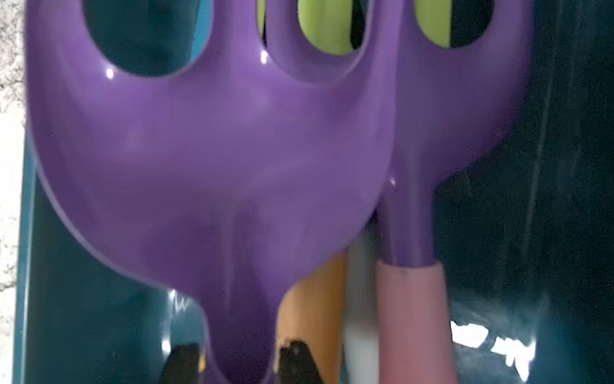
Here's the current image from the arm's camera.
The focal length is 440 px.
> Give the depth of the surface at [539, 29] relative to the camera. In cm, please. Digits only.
13.9
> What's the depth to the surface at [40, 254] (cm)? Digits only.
12.6
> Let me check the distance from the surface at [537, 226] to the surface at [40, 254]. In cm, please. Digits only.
15.3
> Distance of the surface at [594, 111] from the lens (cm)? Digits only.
13.7
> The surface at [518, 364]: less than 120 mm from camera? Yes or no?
No
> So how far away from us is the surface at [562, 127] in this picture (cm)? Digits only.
14.2
